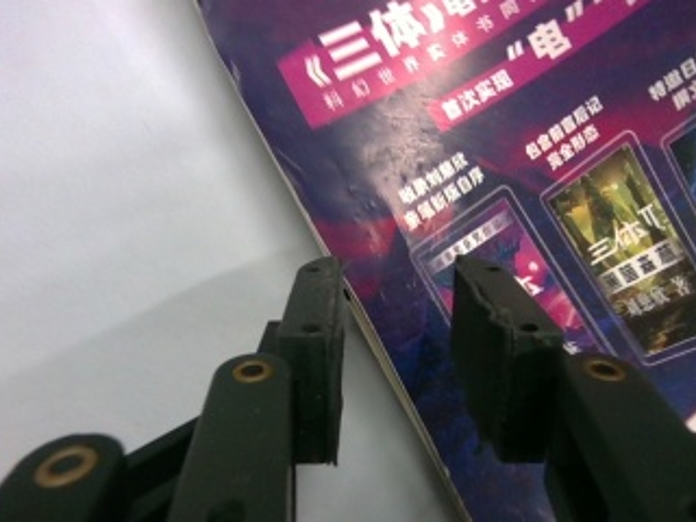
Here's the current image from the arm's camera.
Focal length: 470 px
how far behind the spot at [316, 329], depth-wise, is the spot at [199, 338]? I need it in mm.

38 millimeters

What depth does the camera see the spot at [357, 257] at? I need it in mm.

115 millimeters

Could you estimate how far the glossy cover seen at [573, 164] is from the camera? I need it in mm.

143 millimeters

